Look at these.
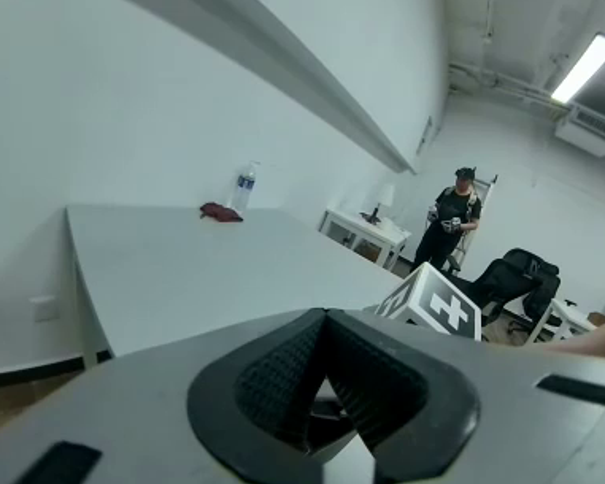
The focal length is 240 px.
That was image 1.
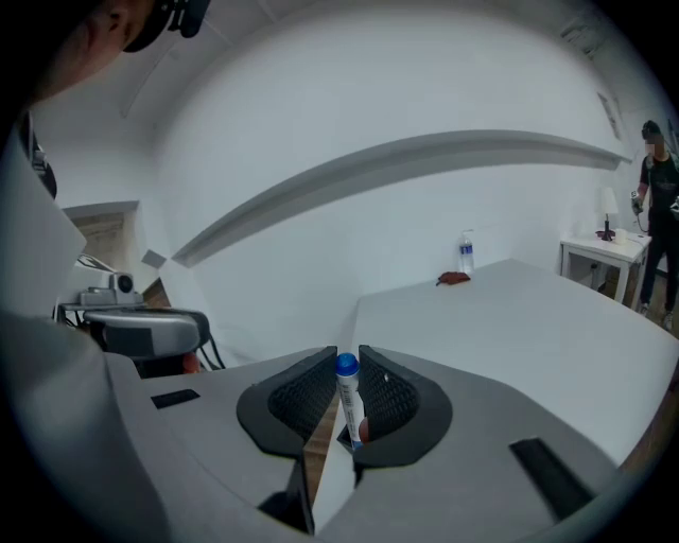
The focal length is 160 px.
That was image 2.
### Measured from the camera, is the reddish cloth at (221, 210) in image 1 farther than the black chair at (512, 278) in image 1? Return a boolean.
False

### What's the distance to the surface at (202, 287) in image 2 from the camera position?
Roughly 103.7 centimetres.

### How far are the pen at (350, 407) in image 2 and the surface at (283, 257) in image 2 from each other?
Roughly 83.3 centimetres.

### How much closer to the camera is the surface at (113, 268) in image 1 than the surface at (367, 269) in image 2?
38.8 centimetres.

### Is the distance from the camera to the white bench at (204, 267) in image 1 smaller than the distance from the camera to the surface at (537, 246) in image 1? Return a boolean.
True

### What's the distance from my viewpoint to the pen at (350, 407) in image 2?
Roughly 10.2 centimetres.

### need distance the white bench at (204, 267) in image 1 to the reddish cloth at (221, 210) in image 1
Roughly 34.5 centimetres.

